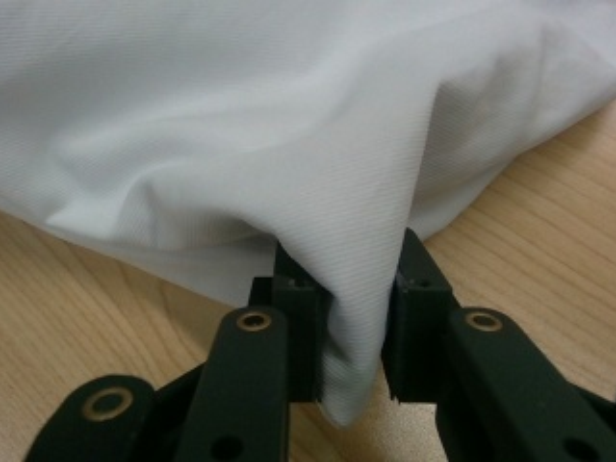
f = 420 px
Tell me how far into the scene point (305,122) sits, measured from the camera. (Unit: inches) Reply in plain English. The distance from the camera to point (305,122) is 3.9 in.
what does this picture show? a black gripper is holding a fold of white fabric over a light wood-grain surface.
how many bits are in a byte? eight bits
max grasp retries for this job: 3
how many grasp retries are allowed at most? 3 retries
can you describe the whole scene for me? a piece of white, finely ribbed fabric lies bunched up across the top of the view, with a fold of it hanging between two black gripper fingers. the gripper's dark linkages have brass-colored rings at the joints. underneath is a light brown surface with a wood grain pattern.
